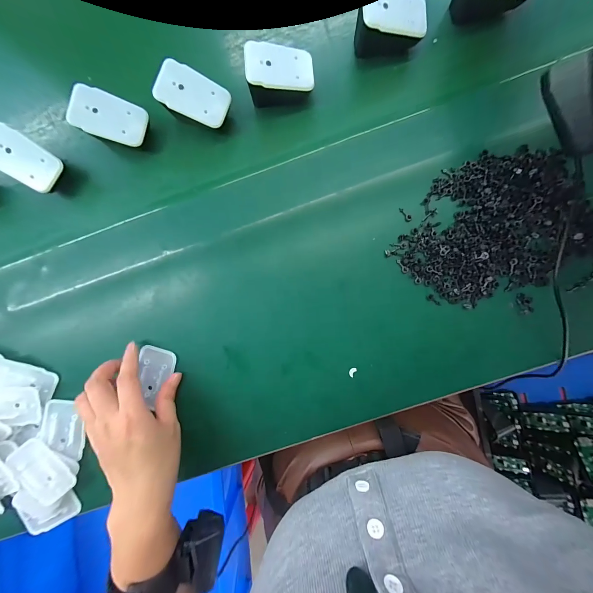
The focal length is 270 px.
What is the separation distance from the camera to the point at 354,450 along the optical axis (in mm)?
314

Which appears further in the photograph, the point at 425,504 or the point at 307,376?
the point at 307,376

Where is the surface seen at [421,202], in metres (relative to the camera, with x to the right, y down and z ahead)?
(0.134, -0.101, 0.284)

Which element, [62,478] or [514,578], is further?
[62,478]

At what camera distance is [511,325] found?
0.283m

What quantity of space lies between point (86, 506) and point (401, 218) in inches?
19.09

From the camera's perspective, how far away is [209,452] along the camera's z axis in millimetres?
291

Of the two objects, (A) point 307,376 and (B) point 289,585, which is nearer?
(B) point 289,585

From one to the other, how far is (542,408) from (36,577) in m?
0.915

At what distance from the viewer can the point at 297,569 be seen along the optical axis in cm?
19.1

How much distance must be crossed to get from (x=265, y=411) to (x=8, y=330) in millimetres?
309

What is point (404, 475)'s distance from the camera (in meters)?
0.218

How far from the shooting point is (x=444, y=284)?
28.4cm

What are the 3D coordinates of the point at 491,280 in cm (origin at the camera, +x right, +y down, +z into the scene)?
(20.4, -1.6, 27.9)

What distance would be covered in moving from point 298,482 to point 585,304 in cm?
37.8

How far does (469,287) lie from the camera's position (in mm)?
280

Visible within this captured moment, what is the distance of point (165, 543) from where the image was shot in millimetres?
236

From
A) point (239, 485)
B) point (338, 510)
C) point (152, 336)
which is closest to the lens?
point (338, 510)

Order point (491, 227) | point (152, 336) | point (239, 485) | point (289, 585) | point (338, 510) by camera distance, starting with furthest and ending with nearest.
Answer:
point (239, 485)
point (152, 336)
point (491, 227)
point (338, 510)
point (289, 585)

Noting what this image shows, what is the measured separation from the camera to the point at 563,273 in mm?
281

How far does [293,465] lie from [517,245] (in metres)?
0.360

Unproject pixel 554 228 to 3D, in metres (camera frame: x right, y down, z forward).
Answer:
(0.265, -0.070, 0.273)

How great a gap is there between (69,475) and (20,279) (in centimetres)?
22.3
